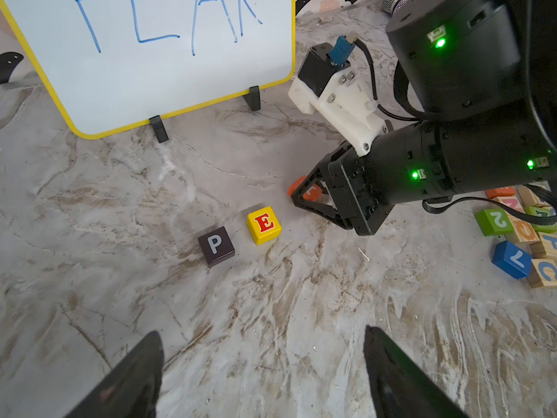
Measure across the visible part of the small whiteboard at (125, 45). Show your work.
Actual size ≈ 29.9 cm
Edges: (22, 45), (294, 45)
Size in pixels = 294 − 22 = 272 px
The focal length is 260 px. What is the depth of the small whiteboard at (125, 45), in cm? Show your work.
Distance from the camera = focal length × actual size ÷ size in pixels = 260 × 29.9 ÷ 272 = 28.6 cm
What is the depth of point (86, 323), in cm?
23.5
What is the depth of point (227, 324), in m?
0.25
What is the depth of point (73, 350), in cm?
22.4
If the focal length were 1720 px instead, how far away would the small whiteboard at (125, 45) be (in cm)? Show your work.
Distance from the camera = focal length × actual size ÷ size in pixels = 1720 × 29.9 ÷ 272 = 189.1 cm
